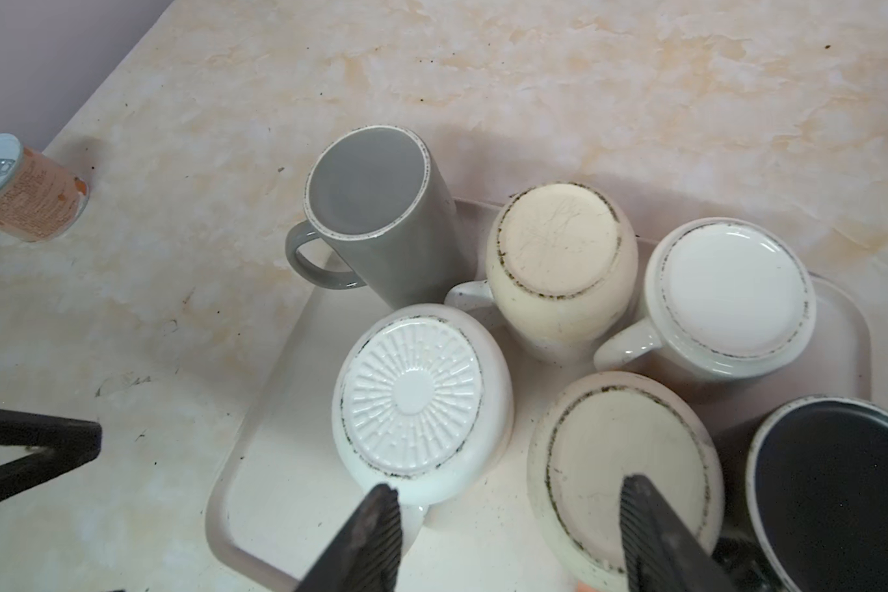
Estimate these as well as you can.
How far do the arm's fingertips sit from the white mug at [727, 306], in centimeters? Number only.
16.9
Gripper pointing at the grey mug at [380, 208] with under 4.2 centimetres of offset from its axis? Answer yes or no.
No.
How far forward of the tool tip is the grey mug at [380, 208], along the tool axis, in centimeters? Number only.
16.1
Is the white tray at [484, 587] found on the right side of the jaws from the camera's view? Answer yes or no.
No.
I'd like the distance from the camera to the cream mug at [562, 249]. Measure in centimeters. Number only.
23.2
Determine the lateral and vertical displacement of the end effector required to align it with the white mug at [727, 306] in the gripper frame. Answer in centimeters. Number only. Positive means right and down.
[11.3, 3.4]
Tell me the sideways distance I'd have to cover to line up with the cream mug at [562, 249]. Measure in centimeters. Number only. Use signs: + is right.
3.2
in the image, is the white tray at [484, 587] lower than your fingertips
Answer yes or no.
Yes.
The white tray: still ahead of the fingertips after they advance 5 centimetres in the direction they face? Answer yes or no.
Yes.
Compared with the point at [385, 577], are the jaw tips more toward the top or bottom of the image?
Top.
